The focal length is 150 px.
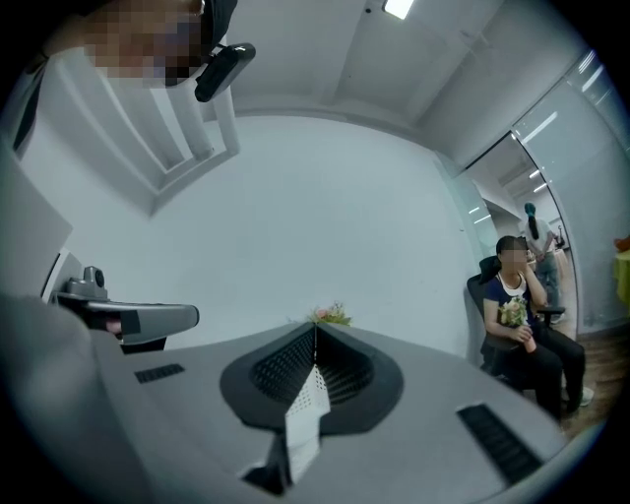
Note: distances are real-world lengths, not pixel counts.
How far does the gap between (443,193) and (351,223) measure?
1053mm

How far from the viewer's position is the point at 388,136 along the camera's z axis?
106.6cm

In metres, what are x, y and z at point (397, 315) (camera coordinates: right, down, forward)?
(0.399, 0.320, 0.643)

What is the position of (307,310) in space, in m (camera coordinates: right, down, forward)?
(-0.033, 0.241, 0.569)

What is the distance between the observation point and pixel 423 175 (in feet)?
3.31

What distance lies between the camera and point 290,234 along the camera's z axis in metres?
0.64

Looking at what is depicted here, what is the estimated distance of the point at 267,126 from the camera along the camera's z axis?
2.639 ft

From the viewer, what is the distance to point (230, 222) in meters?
0.60

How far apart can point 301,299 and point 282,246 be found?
0.23 m

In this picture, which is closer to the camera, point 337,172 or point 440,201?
point 337,172

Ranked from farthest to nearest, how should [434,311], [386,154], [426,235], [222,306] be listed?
1. [386,154]
2. [426,235]
3. [434,311]
4. [222,306]

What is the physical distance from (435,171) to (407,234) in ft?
3.12

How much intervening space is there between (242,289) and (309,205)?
1.578 feet

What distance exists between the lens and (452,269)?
0.81 meters

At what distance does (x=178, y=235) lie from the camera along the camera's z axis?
0.53 meters

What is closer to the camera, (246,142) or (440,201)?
(246,142)

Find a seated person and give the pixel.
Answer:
[522,324]

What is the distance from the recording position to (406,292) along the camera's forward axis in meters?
0.68
